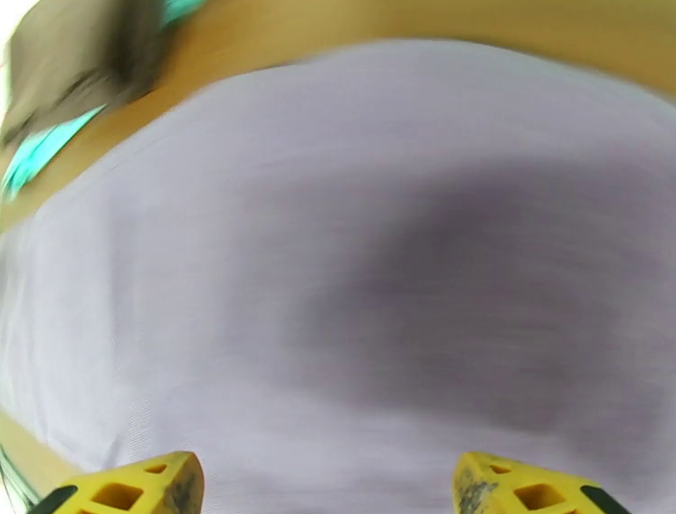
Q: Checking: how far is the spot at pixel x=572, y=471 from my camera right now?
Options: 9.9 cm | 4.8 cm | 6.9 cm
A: 9.9 cm
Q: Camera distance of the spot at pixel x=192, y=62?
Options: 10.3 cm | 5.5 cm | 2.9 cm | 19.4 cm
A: 19.4 cm
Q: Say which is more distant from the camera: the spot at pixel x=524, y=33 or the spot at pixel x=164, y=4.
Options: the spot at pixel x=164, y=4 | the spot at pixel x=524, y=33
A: the spot at pixel x=164, y=4
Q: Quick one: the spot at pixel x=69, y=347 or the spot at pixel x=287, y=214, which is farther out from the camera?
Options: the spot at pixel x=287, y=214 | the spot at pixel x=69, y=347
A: the spot at pixel x=69, y=347
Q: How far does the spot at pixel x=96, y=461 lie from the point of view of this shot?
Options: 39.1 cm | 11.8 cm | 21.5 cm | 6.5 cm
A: 21.5 cm
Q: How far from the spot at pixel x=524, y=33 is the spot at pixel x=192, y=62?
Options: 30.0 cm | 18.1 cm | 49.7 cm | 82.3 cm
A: 18.1 cm
